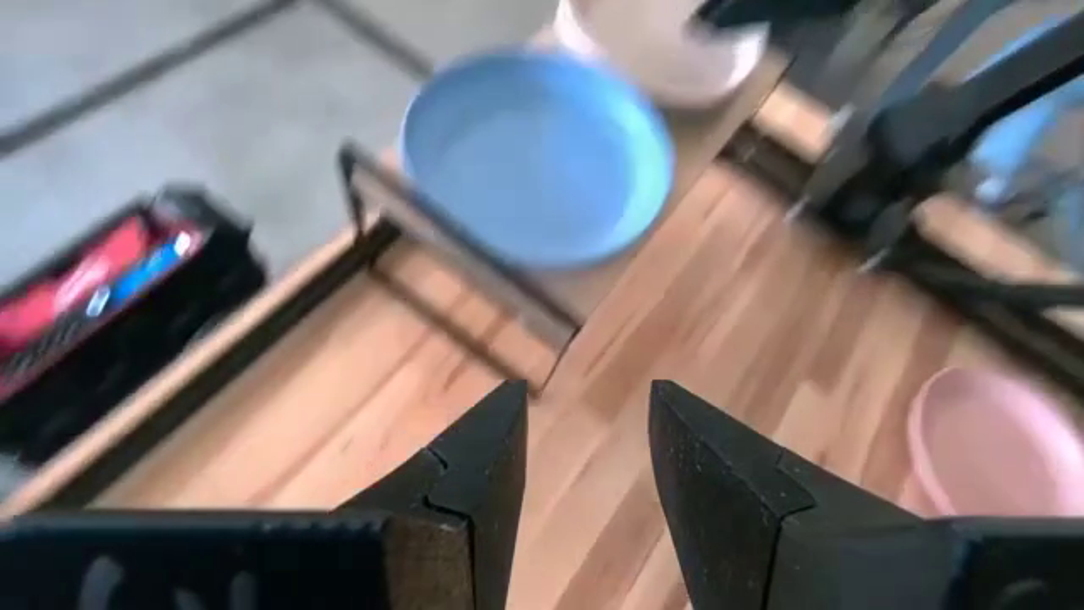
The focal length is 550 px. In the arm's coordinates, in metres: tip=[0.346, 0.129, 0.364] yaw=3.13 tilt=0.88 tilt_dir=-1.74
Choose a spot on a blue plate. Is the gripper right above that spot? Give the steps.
Blue plate: pixel (536, 144)
Spot straight below the gripper: (477, 567)
Gap right in the image ~ 0.020 m
Gap up in the image ~ 0.295 m
Image right, in the arm's axes = (cos(yaw), sin(yaw)) = (cos(3.13), sin(3.13)) = (-1.000, 0.012)
Image up, in the arm's axes = (-sin(yaw), cos(yaw)) = (-0.012, -1.000)
Move = gap right * image right + gap up * image up = 0.020 * (-1.000, 0.012) + 0.295 * (-0.012, -1.000) = (-0.024, -0.295) m
Target = tip + move = (0.346, 0.129) + (-0.024, -0.295) = (0.322, -0.166) m
Length of the move = sqrt((-0.024)**2 + (-0.295)**2) = 0.296 m
Lined up (within 0.02 m)? 0.296 >= 0.02, so no
